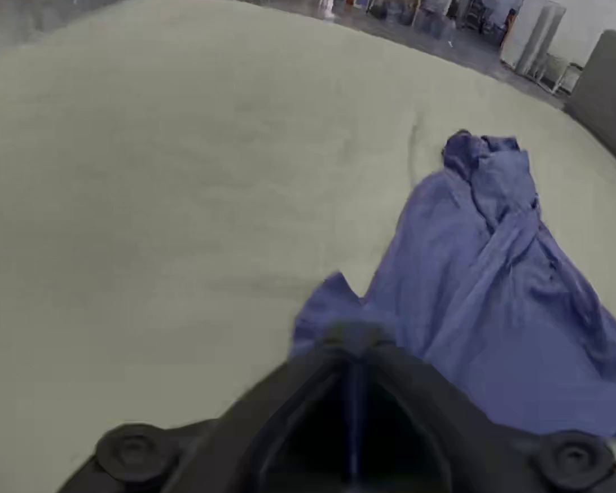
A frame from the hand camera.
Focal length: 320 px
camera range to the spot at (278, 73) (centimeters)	60.9
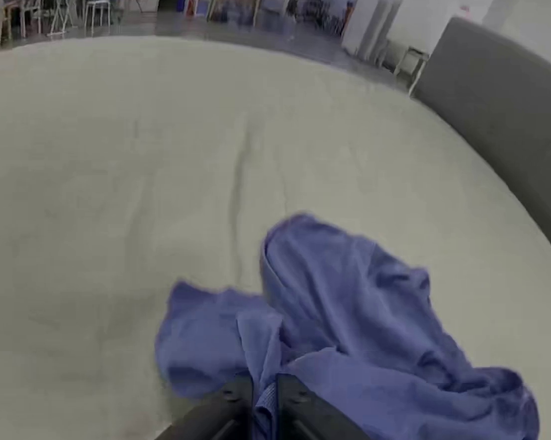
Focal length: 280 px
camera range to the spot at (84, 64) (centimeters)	53.3
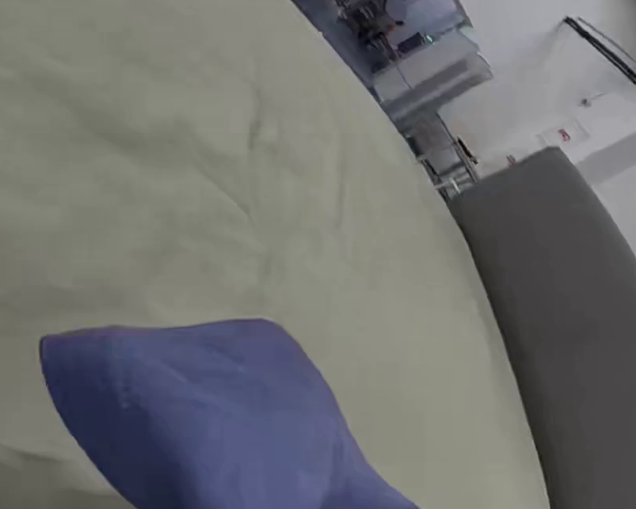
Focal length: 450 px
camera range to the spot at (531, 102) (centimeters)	799.4
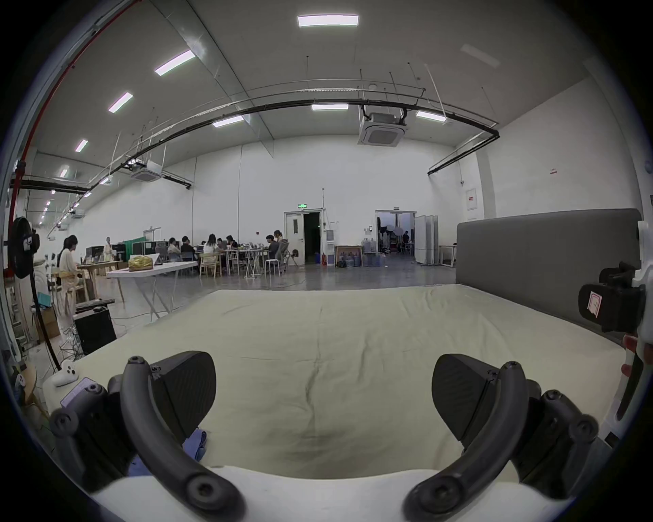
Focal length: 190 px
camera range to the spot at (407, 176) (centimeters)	706.4
